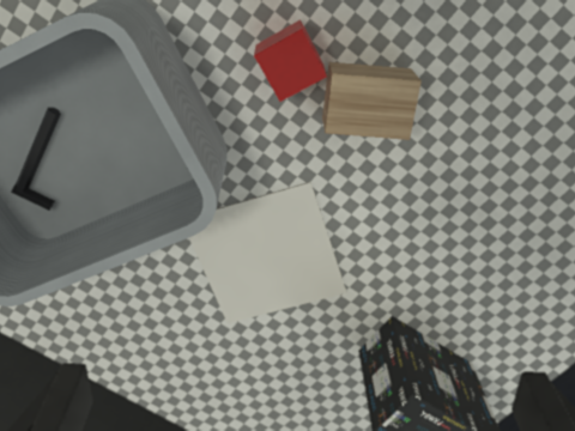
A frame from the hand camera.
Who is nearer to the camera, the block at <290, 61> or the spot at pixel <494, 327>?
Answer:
The block at <290, 61>.
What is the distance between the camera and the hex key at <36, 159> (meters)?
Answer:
0.415 m.
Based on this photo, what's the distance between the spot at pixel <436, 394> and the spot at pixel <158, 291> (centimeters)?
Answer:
22.7 cm.
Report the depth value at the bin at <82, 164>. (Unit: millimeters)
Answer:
426 mm.
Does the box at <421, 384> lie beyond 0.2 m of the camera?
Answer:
Yes.
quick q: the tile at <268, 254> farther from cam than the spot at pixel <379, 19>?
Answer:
Yes.
